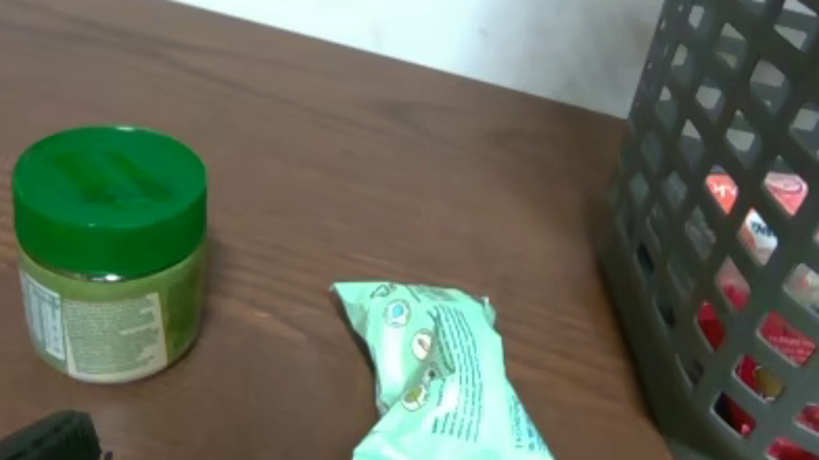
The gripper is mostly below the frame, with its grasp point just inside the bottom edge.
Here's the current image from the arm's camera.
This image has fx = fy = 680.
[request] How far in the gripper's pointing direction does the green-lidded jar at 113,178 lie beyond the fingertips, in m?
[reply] 0.154 m along the approach axis.
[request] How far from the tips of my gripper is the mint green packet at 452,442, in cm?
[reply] approx 15.3 cm
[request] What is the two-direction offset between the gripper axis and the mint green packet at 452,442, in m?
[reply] You'd move 0.009 m right and 0.107 m down.
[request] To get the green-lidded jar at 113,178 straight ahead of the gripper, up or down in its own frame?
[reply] It's down in the gripper's frame.
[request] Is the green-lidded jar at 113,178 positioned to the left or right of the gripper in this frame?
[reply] I'm going with left.
